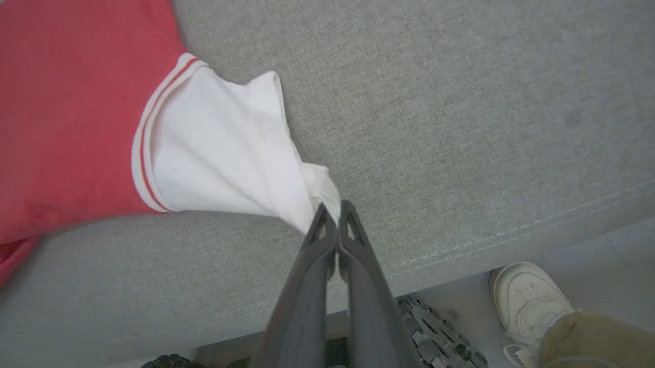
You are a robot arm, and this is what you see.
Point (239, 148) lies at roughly 15 cm from the camera.
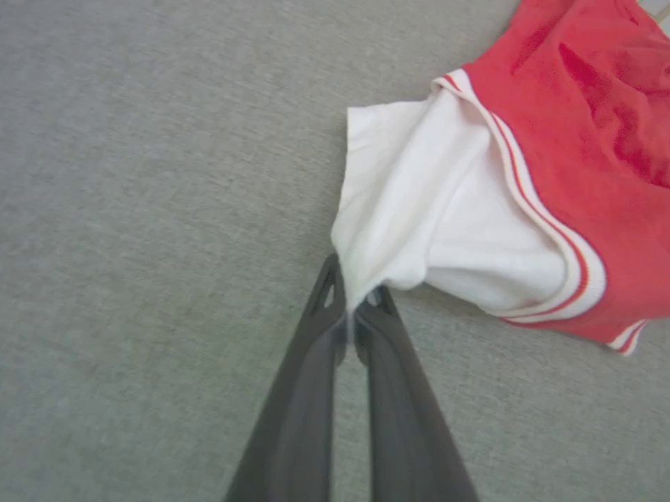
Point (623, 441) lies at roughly 16 cm from the camera.
